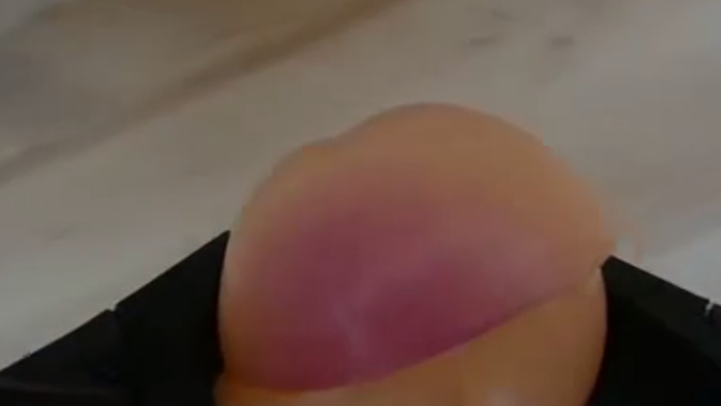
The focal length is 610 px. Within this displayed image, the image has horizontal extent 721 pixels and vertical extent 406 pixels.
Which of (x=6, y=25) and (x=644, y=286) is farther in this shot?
(x=6, y=25)

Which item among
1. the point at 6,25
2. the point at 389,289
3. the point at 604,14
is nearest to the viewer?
the point at 389,289

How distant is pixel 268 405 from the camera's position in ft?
0.25

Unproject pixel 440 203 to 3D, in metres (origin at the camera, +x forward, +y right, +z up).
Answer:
(0.076, 0.010, 0.000)

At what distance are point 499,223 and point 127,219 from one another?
0.383ft

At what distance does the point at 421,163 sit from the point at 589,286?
0.089 ft

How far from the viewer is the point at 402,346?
0.07m

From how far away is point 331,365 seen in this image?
0.244 feet

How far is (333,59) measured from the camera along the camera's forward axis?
144 mm

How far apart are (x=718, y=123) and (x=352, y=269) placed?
14.6cm

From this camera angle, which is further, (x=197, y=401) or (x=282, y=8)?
(x=282, y=8)

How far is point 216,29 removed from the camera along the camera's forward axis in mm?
136

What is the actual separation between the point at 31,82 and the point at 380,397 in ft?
0.36

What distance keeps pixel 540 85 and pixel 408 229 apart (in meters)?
0.10

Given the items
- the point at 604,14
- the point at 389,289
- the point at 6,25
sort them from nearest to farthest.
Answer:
the point at 389,289, the point at 6,25, the point at 604,14

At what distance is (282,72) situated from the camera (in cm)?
14.4

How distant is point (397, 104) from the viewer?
0.507 ft

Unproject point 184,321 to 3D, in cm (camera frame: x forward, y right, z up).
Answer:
(7.3, -2.1, -1.4)

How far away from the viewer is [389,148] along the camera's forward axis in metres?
0.08

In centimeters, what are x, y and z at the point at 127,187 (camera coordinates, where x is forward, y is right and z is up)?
(15.7, -6.1, 0.4)

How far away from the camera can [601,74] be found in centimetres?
15.9

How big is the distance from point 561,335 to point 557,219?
0.58 inches
